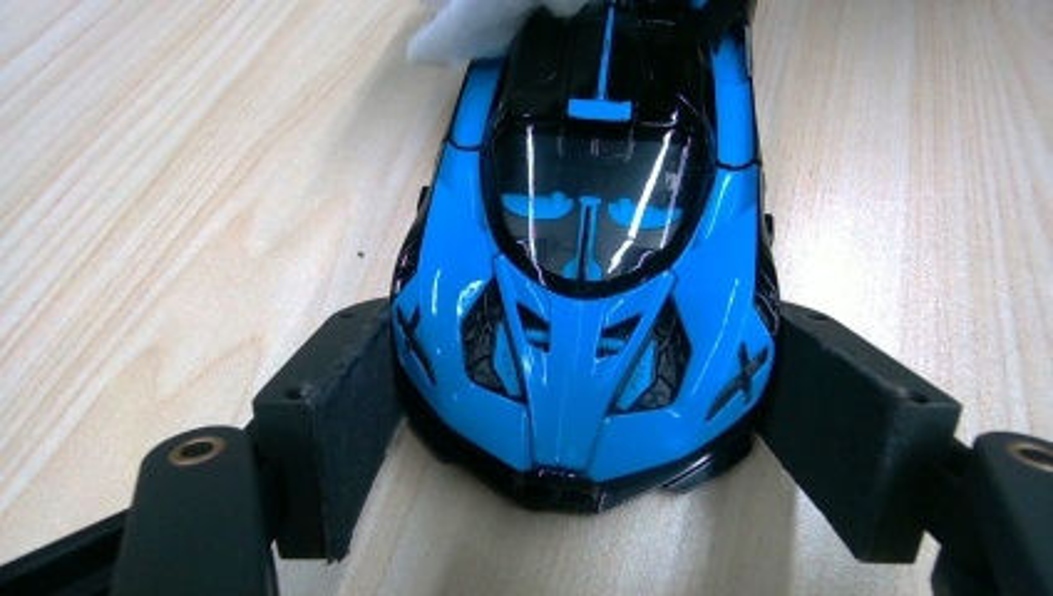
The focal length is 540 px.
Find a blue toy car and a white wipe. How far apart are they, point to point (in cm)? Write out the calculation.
Blue toy car: pixel (587, 291), depth ≈ 8.2 cm
White wipe: pixel (470, 31), depth ≈ 10.1 cm
Offset in the image plane ≈ 5.3 cm
Depth offset = 10.1 - 8.2 = 1.9 cm
Total distance = sqrt(offset in the image plane^2 + depth offset^2) = sqrt(5.3^2 + 1.9^2) = 5.6 cm
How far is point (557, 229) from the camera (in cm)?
8.6
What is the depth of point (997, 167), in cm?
12.7
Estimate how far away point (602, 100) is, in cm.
8.9
